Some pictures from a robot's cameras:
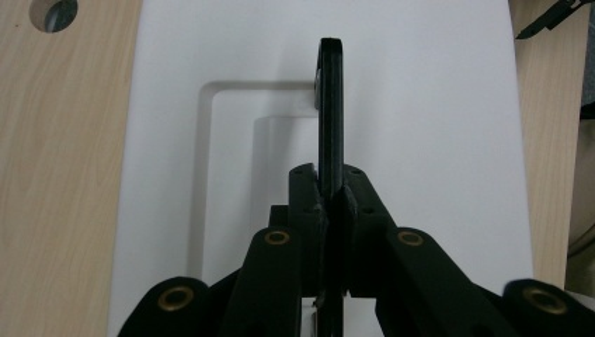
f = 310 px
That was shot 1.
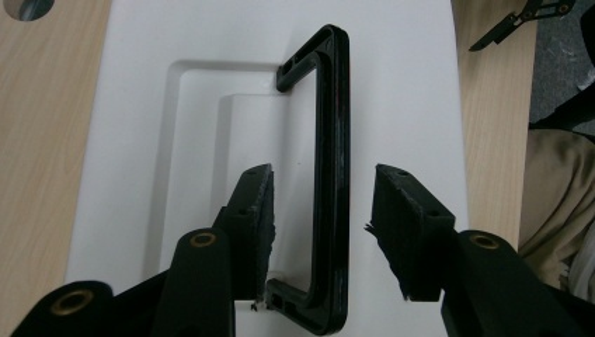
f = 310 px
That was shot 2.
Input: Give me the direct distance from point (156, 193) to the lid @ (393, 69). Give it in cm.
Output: They're about 13.4 centimetres apart.
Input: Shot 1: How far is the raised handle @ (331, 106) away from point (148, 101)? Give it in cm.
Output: Straight line: 8.9 centimetres.
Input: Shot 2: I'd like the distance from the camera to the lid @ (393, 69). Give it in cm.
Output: 15.9 centimetres from the camera.
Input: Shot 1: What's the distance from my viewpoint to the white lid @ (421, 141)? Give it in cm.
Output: About 12.9 centimetres from the camera.
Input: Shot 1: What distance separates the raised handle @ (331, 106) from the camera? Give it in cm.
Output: The depth is 9.3 centimetres.
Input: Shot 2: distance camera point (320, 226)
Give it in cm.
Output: It's about 8.6 centimetres away.
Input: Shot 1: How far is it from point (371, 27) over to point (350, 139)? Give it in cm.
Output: About 5.3 centimetres.
